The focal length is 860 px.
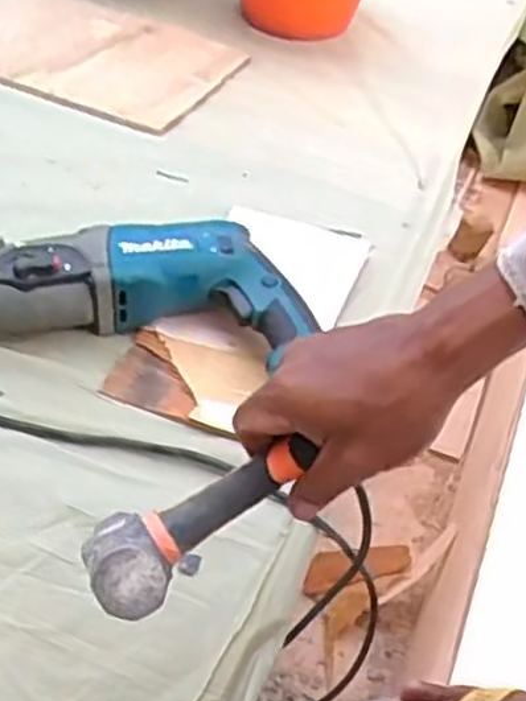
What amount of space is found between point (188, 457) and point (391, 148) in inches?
25.60

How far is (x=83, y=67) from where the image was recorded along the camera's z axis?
1.224 meters

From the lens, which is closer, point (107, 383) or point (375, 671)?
point (107, 383)

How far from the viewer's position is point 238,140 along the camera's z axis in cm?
111.9

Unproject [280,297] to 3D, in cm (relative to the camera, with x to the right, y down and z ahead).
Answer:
(1.4, -4.5, 80.3)

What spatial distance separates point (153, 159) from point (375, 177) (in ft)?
0.919

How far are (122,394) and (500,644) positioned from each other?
40.3 centimetres

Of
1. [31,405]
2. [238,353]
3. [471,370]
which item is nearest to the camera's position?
[471,370]

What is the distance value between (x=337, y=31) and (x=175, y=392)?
846 mm

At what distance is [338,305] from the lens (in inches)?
40.18

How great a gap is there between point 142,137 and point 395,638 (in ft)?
2.198

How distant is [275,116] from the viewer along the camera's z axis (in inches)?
46.70

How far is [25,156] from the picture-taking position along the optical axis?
103.4cm

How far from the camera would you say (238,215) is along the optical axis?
101.6 cm

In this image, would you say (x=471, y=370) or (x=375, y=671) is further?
(x=375, y=671)

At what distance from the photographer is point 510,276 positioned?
41.7cm

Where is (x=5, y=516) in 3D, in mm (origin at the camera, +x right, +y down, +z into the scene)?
(-203, 131, 650)

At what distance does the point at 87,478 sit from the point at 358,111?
2.547 feet

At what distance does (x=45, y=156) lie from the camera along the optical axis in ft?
3.430

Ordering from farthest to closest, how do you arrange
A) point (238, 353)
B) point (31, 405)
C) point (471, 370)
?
point (238, 353)
point (31, 405)
point (471, 370)

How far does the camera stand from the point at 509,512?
78.3 centimetres

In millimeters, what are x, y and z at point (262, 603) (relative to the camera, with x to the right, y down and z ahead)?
(0, 192, 633)
